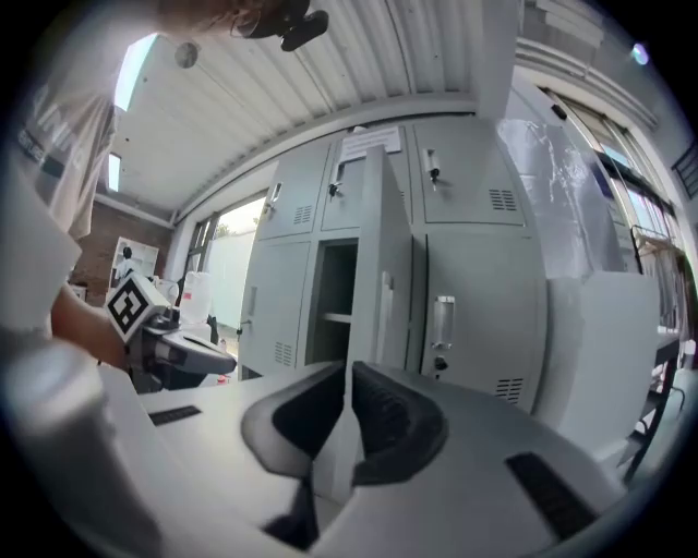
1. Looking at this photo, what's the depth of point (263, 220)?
Maybe 23.5 in.
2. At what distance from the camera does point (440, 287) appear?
Around 12.9 in.
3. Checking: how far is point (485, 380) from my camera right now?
10.0 in.
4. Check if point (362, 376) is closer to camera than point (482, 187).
Yep.
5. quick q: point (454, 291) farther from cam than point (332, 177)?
Nope.
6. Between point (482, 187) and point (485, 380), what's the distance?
Somewhere around 18.0 in.
